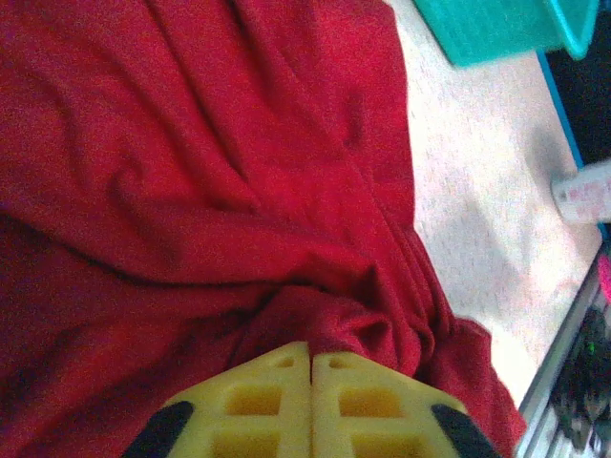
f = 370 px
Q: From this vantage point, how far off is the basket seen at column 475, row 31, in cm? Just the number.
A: 34.4
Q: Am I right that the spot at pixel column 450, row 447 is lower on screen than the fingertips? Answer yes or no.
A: yes
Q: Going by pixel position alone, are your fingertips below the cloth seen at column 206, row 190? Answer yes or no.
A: yes
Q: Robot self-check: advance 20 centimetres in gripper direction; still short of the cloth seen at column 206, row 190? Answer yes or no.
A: no
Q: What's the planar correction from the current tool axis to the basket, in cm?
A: right: 15.2, up: 8.1
